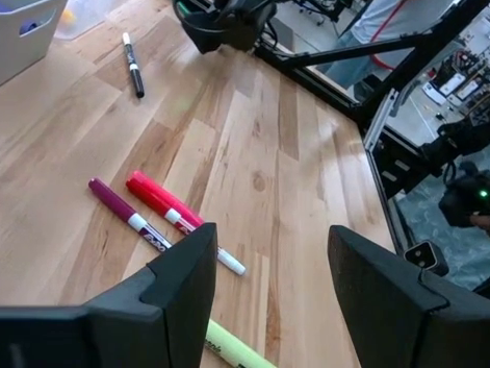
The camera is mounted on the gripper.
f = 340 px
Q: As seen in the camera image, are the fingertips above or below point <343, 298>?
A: above
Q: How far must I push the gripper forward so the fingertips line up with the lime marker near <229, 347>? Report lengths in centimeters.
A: 10.7
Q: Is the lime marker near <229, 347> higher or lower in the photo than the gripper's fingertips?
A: lower
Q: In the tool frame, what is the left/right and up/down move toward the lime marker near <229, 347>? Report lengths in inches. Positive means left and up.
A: (1.0, -6.1)
